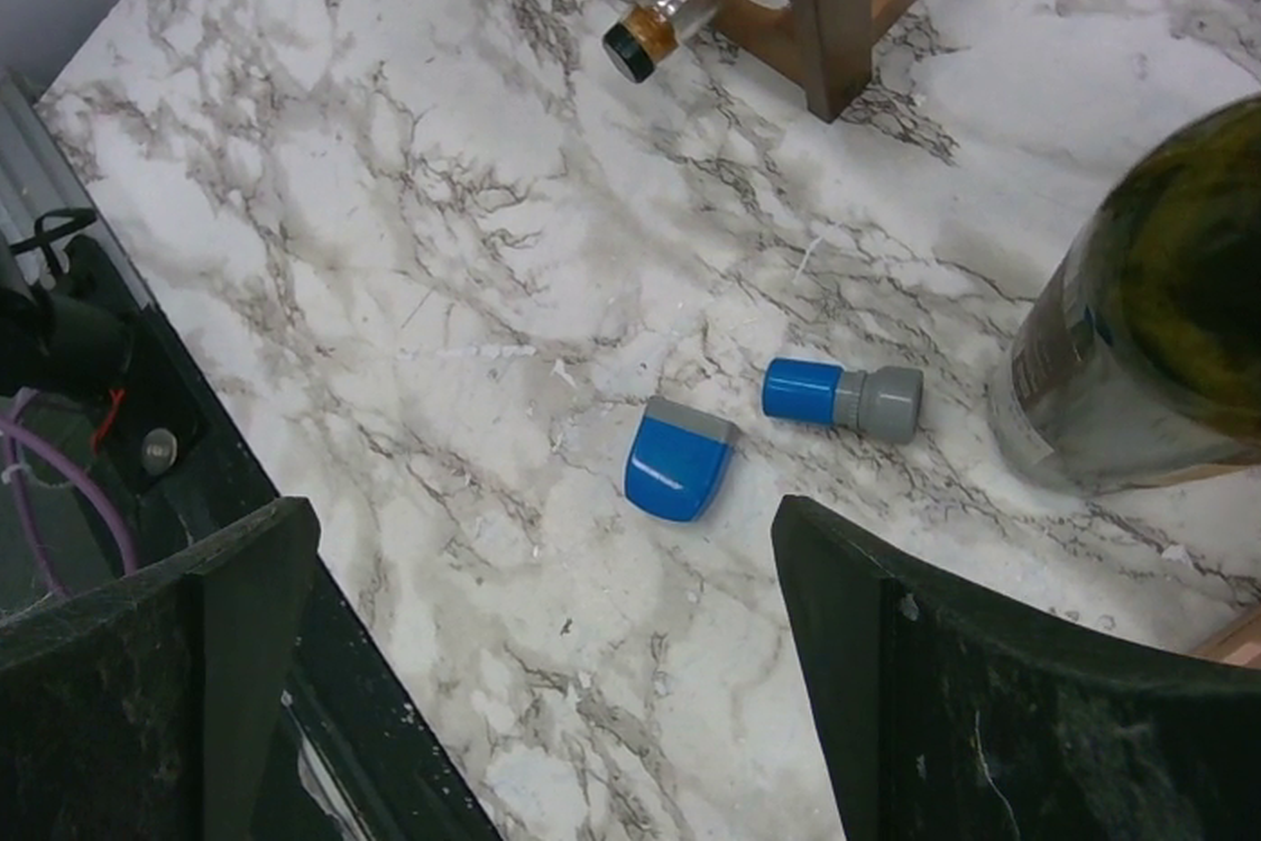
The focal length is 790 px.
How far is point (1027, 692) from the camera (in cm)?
6.7
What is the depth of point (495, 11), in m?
0.464
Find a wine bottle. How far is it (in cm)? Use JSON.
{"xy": [1162, 385], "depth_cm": 16.9}
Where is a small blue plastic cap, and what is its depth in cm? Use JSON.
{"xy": [801, 381], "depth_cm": 34.0}
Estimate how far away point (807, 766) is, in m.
0.339
